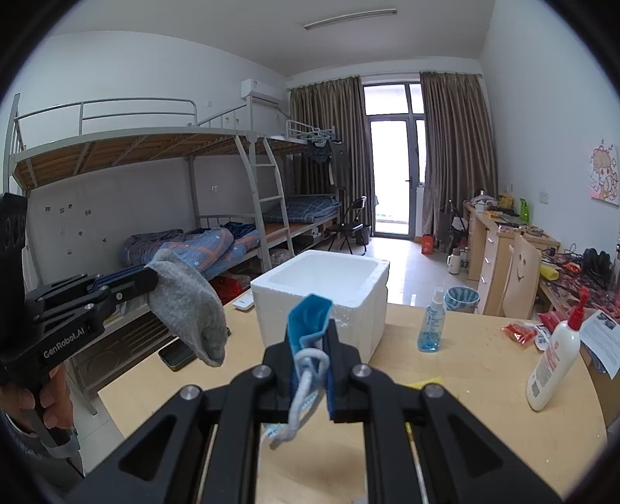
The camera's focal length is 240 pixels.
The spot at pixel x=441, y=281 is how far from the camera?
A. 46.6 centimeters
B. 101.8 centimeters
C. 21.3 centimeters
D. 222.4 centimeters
D
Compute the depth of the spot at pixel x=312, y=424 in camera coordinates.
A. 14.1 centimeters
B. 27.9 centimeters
B
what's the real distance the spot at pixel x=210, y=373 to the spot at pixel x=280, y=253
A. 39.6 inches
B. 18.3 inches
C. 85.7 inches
C
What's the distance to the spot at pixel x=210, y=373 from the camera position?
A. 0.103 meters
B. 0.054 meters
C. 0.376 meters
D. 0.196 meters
C
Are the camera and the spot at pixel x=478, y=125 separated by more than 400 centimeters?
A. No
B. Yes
A
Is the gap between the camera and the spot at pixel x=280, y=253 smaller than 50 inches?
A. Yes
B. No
B
